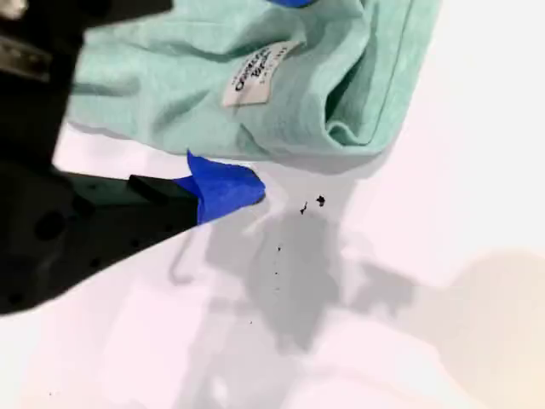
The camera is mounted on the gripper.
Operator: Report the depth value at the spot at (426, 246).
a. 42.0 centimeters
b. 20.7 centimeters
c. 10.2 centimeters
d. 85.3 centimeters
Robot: c. 10.2 centimeters
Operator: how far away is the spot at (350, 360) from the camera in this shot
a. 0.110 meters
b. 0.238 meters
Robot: a. 0.110 meters
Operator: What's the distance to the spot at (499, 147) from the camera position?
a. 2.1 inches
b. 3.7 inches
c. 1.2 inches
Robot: b. 3.7 inches
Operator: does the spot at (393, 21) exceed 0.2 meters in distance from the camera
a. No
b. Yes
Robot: a. No
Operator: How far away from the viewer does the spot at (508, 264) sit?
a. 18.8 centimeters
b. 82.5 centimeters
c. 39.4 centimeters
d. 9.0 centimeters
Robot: d. 9.0 centimeters
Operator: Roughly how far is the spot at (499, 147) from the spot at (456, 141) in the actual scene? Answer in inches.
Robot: 0.4 inches
